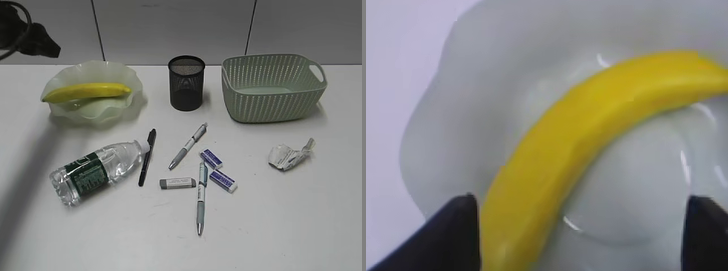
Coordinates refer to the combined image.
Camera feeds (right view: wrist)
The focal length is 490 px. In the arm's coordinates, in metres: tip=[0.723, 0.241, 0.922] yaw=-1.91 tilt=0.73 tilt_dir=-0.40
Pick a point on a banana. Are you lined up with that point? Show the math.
Banana: pixel (590, 127)
Where the gripper would land if lowered vertically: (558, 259)
Offset right in the picture ≈ 0.013 m
Offset up in the picture ≈ 0.061 m
Picture right, in the arm's axes = (cos(yaw), sin(yaw)) = (cos(-1.91), sin(-1.91)) = (-0.333, -0.943)
Picture up, in the arm's axes = (-sin(yaw), cos(yaw)) = (0.943, -0.333)
Move = offset right × picture right + offset up × picture up = 0.013 × (-0.333, -0.943) + 0.061 × (0.943, -0.333) = (0.053, -0.033) m
New position = tip + move = (0.723, 0.241) + (0.053, -0.033) = (0.776, 0.208) m
Length of the move = √(0.053² + (-0.033)²) = 0.062 m
Lined up (within 0.02 m)? 0.062 ≥ 0.02, so no
